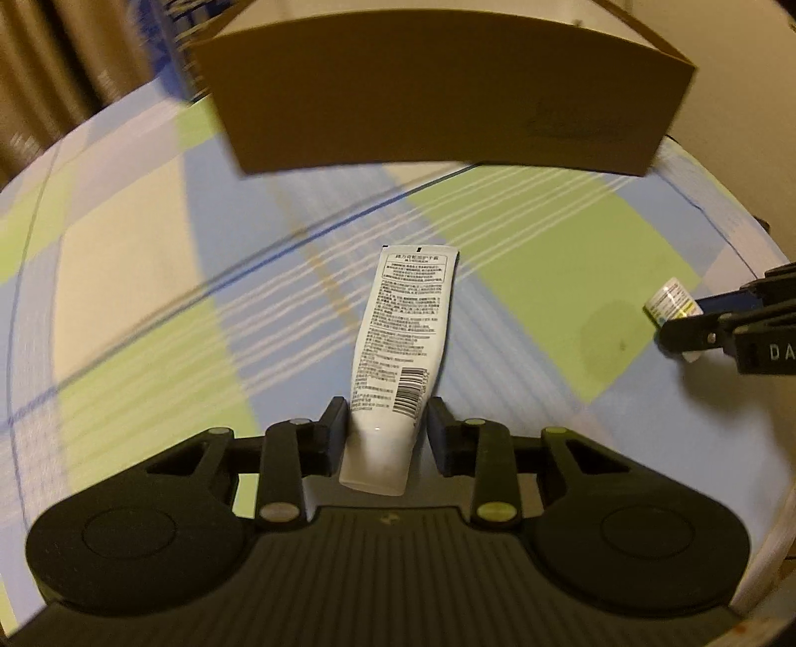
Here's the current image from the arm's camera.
From the camera's view, to reach the brown box @ (573, 84), which way must the white tube travel horizontally? -> Right.
Based on the photo, is the white tube narrow enough to grip with fingers that open to 25 mm? -> No.
Down or up in the picture: which way must the brown box @ (573, 84) go to end up at the white tube? -> Down.
